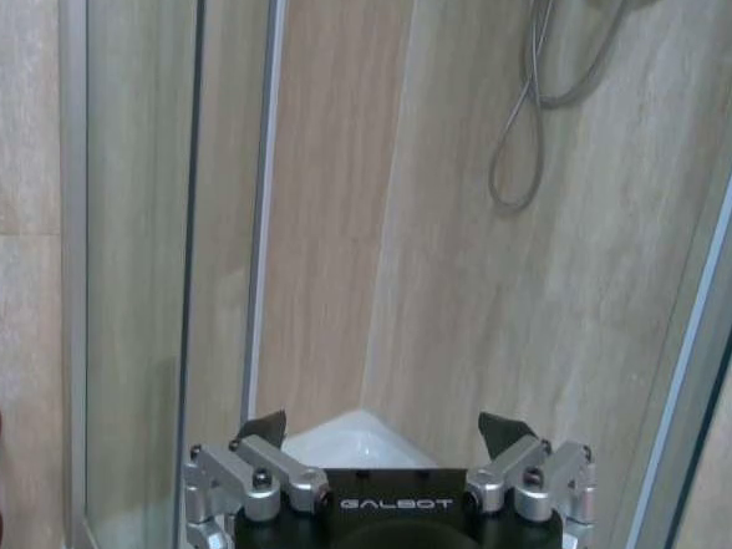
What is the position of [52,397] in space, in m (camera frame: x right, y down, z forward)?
(-0.562, 0.166, 0.715)

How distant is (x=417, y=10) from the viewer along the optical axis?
1216 mm

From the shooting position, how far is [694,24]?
0.819m

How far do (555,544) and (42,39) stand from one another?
810mm

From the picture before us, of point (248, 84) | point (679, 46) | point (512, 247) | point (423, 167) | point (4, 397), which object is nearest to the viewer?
point (248, 84)

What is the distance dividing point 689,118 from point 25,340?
4.191 ft

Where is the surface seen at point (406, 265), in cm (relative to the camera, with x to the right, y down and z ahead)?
(12.7, -2.1, 124.8)

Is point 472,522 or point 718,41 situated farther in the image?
point 718,41

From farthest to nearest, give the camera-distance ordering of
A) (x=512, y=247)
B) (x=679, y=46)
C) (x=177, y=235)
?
(x=512, y=247) → (x=679, y=46) → (x=177, y=235)

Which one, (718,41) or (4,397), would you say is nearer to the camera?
(4,397)

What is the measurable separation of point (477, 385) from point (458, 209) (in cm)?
37.0

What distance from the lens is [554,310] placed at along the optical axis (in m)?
0.989

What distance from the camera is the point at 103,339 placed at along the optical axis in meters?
0.681

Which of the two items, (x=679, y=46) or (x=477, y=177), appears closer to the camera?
(x=679, y=46)

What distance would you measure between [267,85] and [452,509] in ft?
1.162

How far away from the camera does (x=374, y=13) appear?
1.130 meters

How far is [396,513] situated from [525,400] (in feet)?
3.298

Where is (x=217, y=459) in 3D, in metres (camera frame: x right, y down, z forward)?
(-0.052, 0.049, 0.141)

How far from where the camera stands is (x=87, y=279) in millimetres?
694

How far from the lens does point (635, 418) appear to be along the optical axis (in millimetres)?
887

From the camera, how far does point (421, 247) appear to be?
3.988 ft

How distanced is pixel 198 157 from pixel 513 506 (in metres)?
0.407

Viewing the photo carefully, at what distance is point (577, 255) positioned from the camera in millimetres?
957
